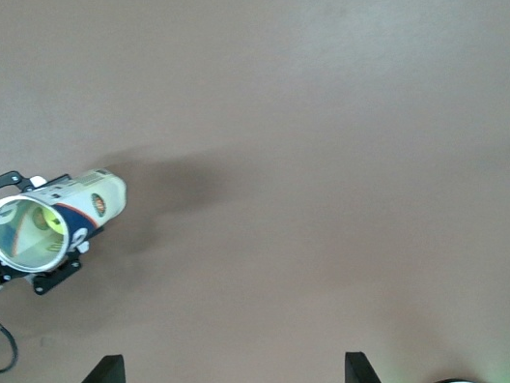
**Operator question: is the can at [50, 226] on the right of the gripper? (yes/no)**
no

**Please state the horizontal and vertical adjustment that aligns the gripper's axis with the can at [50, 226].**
left by 200 millimeters, up by 32 millimeters

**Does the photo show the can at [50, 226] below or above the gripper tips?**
above

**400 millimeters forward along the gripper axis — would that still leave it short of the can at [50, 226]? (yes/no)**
no

